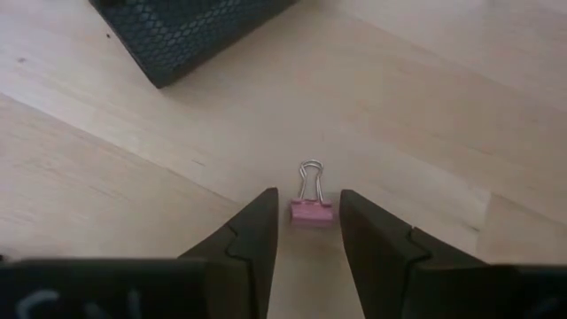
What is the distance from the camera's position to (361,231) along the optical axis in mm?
85

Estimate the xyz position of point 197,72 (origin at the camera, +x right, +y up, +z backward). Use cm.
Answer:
(-3.5, 3.5, -11.8)

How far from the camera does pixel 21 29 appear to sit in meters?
0.117

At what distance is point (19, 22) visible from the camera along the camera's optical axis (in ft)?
0.386

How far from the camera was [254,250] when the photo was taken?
0.209 ft

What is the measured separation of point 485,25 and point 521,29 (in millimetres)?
17

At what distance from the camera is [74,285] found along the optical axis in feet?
0.113

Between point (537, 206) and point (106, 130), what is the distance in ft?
0.569

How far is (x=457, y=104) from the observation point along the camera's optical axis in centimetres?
12.1

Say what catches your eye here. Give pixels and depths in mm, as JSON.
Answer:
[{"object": "small pink binder clip", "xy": [312, 211], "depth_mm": 108}, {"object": "organizer", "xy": [185, 32], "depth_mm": 105}]

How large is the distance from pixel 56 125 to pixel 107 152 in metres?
0.023

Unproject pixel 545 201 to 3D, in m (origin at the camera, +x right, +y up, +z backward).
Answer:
(0.106, -0.017, -0.115)

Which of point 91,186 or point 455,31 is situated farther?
point 455,31

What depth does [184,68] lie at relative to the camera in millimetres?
114

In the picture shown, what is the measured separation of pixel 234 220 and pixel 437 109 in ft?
0.315

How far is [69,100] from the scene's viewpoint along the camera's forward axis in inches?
4.44
